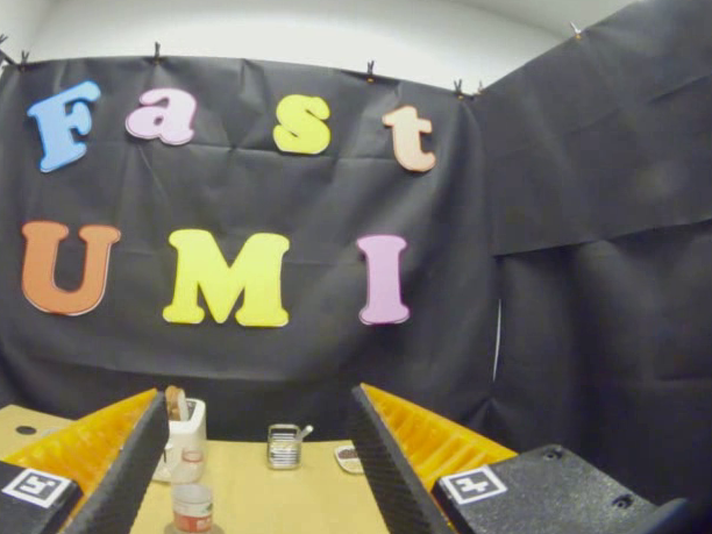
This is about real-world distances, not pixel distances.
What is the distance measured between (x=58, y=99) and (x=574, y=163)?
5.891ft

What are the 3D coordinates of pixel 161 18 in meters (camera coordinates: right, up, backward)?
(-0.846, 1.402, -1.288)

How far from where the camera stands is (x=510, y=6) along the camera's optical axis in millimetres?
1811

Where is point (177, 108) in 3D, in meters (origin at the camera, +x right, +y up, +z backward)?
(-0.582, 0.627, -1.093)

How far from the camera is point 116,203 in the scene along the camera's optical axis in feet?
3.181

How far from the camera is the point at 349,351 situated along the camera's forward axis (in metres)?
1.066

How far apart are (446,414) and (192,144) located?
1.281 meters

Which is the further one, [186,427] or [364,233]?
[364,233]

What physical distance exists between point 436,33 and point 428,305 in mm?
1625

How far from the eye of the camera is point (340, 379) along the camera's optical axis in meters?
1.046

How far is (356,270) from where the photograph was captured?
3.681 ft

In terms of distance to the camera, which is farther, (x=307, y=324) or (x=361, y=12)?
(x=361, y=12)

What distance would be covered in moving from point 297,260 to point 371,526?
0.815m

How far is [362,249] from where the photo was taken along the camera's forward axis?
3.745 ft

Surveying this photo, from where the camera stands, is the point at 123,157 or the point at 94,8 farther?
the point at 94,8

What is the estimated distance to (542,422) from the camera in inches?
37.85

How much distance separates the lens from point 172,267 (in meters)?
0.977
